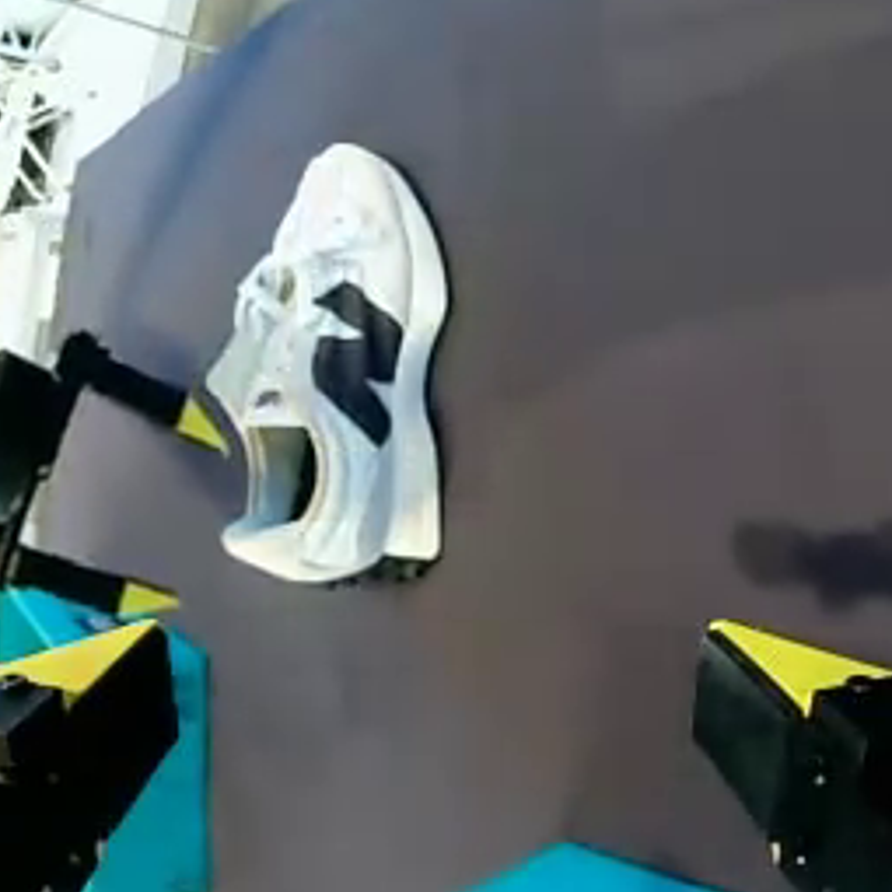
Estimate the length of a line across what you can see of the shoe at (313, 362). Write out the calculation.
Physical size: about 13.0 cm
Opposite edges: (219, 360), (428, 366)
Apparent size = sqrt((428 - 219)^2 + (366 - 360)^2) = 209 px
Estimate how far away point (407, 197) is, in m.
0.453
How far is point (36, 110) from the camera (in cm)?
396.8
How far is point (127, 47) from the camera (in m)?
3.067
